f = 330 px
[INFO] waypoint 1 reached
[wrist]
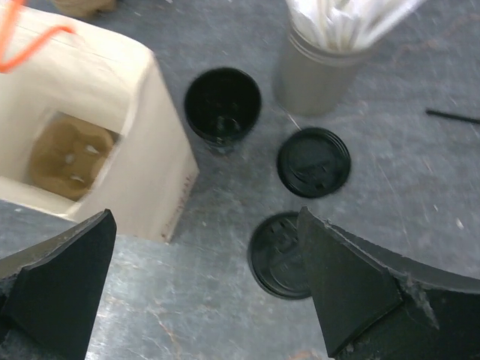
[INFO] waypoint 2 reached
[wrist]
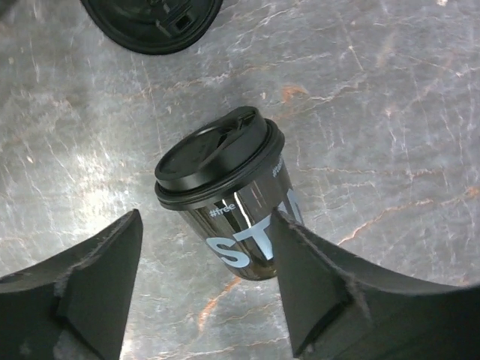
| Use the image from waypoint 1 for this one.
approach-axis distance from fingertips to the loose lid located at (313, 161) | 20.6 cm |
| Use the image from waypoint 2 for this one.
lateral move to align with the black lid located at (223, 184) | 1.0 cm right |
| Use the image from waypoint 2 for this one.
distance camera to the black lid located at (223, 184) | 18.0 cm |
